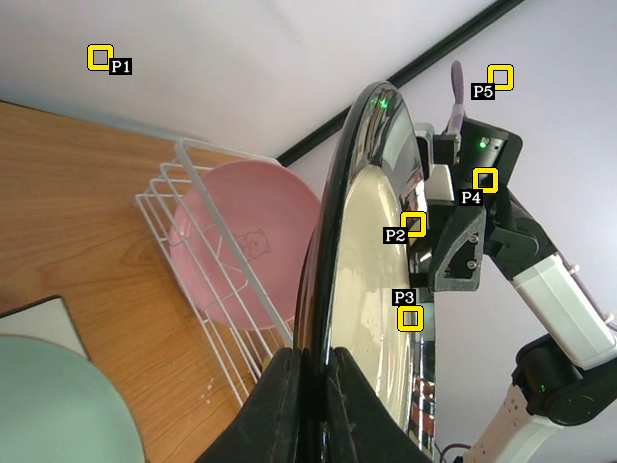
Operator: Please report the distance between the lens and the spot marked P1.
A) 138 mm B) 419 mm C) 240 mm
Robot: B)
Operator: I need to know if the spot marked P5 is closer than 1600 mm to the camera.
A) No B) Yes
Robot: B)
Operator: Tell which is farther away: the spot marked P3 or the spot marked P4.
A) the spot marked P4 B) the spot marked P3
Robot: A)
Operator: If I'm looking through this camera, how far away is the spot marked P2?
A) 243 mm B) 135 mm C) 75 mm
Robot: A)
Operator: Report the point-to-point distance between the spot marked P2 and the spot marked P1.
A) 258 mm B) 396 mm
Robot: B)
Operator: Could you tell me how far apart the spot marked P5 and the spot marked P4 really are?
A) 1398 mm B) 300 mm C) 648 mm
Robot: C)
